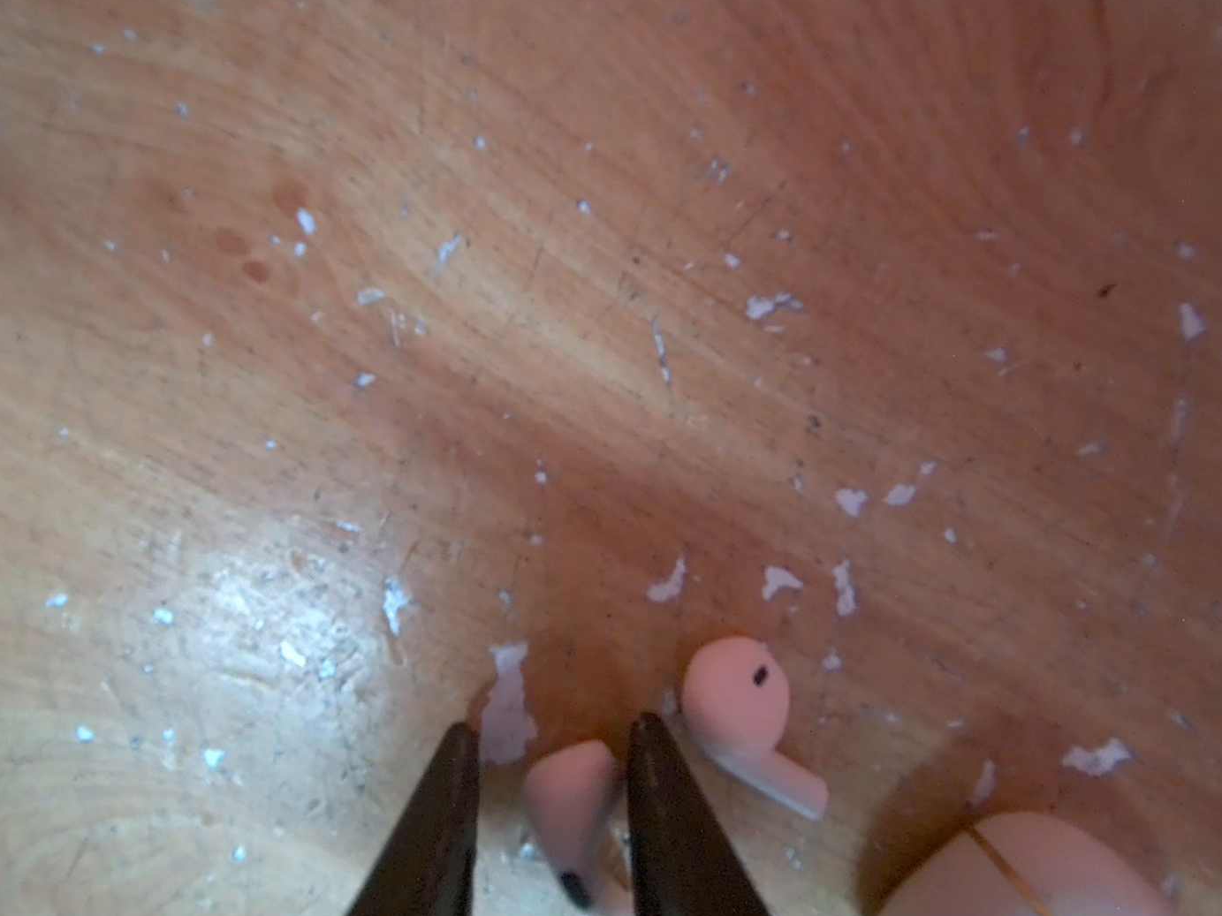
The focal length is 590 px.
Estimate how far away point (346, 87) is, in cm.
9.0
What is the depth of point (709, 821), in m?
0.073
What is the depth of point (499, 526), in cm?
9.6
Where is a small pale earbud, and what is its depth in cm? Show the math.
Pixel: (573, 784)
Opposite edges: (569, 746), (582, 909)
Size in the image = sqrt((582 - 569)^2 + (909 - 746)^2) = 164 px
Actual size ≈ 2.6 cm
Distance = focal length * actual size / size in the image = 590 * 2.6 / 164 = 9.4 cm
